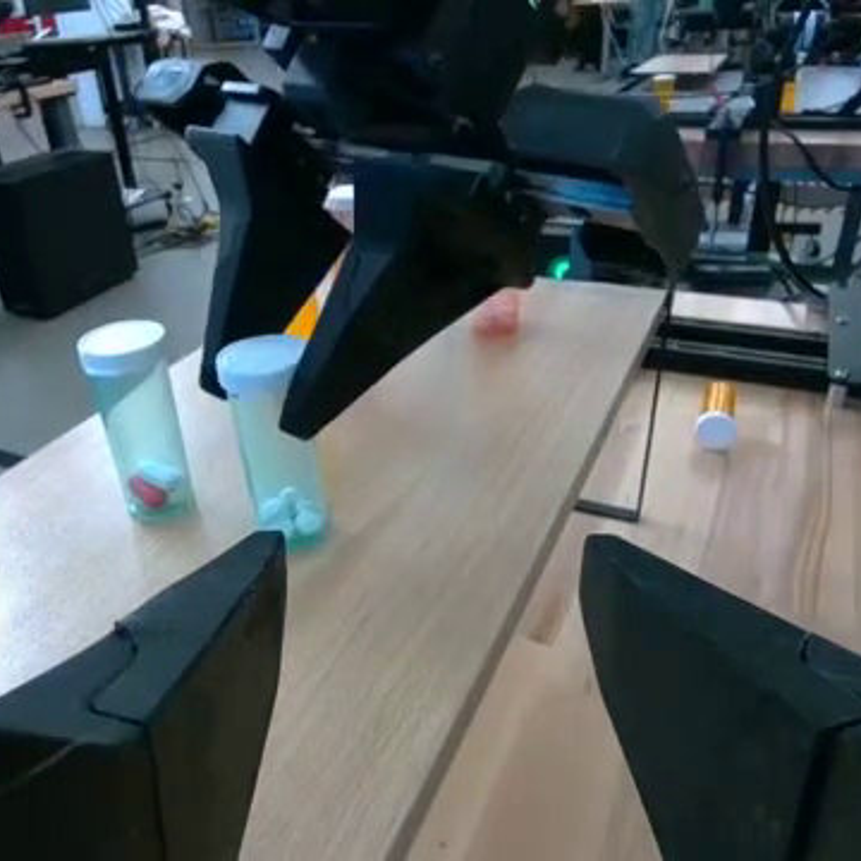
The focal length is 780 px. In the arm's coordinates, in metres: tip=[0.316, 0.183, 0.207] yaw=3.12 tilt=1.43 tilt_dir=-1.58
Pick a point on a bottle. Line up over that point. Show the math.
Bottle: pixel (120, 355)
Going straight down, the gripper lands: below the image
Offset right in the image ~ -0.089 m
Offset up in the image ~ 0.125 m
Image right, in the arm's axes = (cos(yaw), sin(yaw)) = (cos(3.12), sin(3.12)) = (-1.000, 0.022)
Image up, in the arm's axes = (-sin(yaw), cos(yaw)) = (-0.022, -1.000)
Move = offset right * image right + offset up * image up = -0.089 * (-1.000, 0.022) + 0.125 * (-0.022, -1.000) = (0.086, -0.127) m
Target = tip + move = (0.316, 0.183) + (0.086, -0.127) = (0.402, 0.056) m
Length of the move = sqrt(0.086**2 + (-0.127)**2) = 0.153 m
Lined up already (within 0.02 m)? 0.153 >= 0.02, so no
